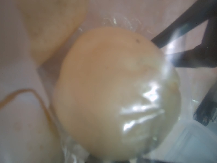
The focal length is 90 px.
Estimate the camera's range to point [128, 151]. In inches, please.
Approximately 2.1in.

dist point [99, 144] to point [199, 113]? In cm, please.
About 32.8cm, straight-line.

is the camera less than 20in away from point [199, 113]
yes

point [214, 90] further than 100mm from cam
yes

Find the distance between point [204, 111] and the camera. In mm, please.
Somewhere near 262mm.

